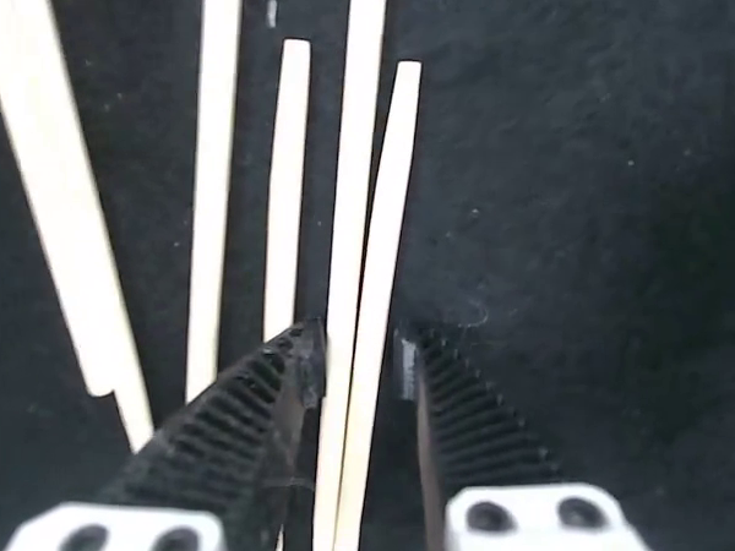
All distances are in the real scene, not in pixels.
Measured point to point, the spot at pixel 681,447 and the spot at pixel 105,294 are 14 centimetres apart.
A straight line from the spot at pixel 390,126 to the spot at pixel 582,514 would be 7 centimetres long.
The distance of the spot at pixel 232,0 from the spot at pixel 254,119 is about 2 centimetres.
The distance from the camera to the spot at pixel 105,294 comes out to 11 centimetres.
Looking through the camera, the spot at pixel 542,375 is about 13 centimetres away.
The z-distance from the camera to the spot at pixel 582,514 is 8 centimetres.
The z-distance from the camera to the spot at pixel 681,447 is 13 centimetres.
